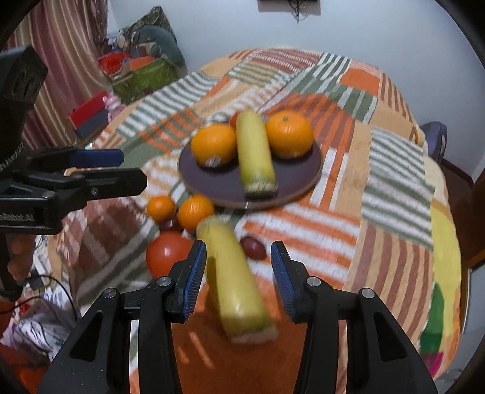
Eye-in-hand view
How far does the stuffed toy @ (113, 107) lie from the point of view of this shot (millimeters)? 731 millimeters.
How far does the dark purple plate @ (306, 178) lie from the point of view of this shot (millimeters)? 198 millimeters.
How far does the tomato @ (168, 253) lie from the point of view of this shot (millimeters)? 133 millimeters.
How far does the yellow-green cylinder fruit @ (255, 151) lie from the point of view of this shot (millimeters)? 191 millimeters.
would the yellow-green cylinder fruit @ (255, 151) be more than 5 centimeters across no
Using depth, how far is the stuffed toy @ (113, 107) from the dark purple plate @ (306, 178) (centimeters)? My estimate is 100.8 centimeters.
